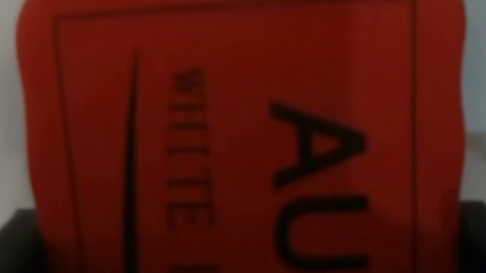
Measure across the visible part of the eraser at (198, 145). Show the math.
Real size ≈ 5.0 cm
Edge pixels: (28, 145), (462, 145)
Apparent size = 462 - 28 = 434 px
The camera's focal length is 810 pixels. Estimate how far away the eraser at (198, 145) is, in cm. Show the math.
Depth = focal length · real size / apparent size = 810 · 5.0 / 434 = 9.3 cm
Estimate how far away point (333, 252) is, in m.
0.096
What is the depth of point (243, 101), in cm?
9.2
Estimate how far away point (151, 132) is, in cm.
9.3
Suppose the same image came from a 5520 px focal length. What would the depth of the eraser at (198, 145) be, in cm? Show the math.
Depth = focal length · real size / apparent size = 5520 · 5.0 / 434 = 63.6 cm
